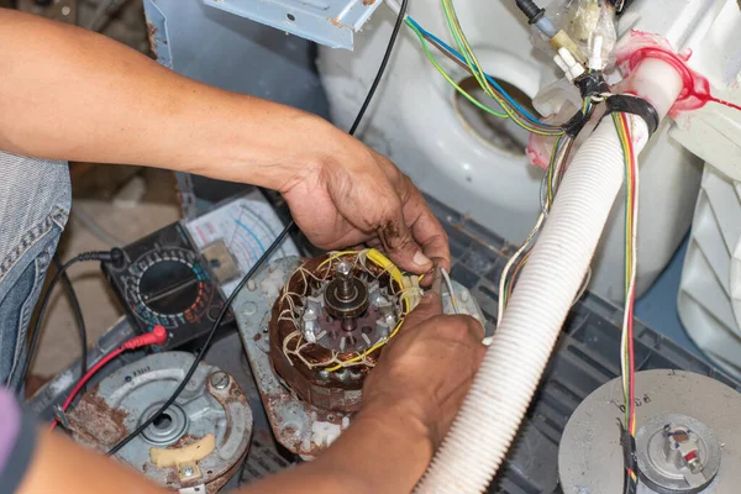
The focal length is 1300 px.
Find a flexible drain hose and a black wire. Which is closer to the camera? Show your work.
Flexible drain hose: at (541, 300), depth ≈ 96.3 cm
Black wire: at (209, 340), depth ≈ 126.3 cm
Comparison: 96.3 < 126.3
Closer: flexible drain hose
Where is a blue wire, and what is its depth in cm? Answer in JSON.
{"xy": [485, 74], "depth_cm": 125.7}
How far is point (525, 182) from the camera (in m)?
1.383
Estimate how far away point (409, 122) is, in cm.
142.1
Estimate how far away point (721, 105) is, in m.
1.112
